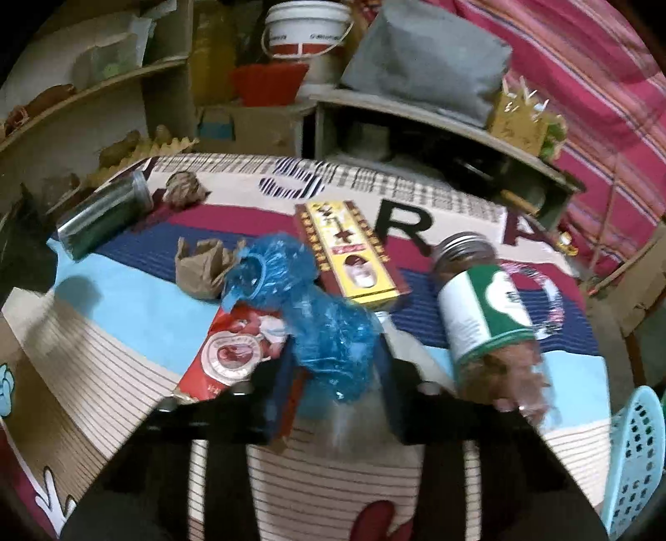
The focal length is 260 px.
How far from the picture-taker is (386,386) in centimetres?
9.2

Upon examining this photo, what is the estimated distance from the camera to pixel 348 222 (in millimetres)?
219

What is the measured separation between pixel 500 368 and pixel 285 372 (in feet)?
0.356

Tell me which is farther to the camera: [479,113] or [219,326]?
[479,113]

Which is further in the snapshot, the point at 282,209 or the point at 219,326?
the point at 282,209

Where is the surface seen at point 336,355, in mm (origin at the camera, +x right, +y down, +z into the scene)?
(1, 36, 109)

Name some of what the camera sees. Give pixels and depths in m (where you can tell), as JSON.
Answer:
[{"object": "red snack wrapper", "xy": [229, 353], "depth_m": 0.135}, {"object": "crumpled blue plastic bag", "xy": [316, 316], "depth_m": 0.120}, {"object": "green-labelled jar", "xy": [487, 308], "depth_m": 0.129}, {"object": "pale bag", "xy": [403, 345], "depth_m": 0.142}, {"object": "yellow box", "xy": [349, 254], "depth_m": 0.191}, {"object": "light blue basket", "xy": [632, 453]}]

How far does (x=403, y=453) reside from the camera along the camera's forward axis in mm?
114

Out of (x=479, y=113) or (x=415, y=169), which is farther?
(x=415, y=169)

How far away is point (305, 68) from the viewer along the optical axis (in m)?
0.536

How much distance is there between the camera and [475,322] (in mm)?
129

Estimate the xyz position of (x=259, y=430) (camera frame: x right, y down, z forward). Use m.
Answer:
(-0.023, 0.049, 0.067)

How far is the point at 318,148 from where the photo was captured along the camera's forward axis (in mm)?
665

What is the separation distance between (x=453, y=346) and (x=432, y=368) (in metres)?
0.019

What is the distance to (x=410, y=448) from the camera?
0.380 feet

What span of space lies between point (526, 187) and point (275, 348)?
0.788 metres

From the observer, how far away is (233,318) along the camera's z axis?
0.150 m

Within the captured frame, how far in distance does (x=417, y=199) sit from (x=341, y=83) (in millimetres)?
696
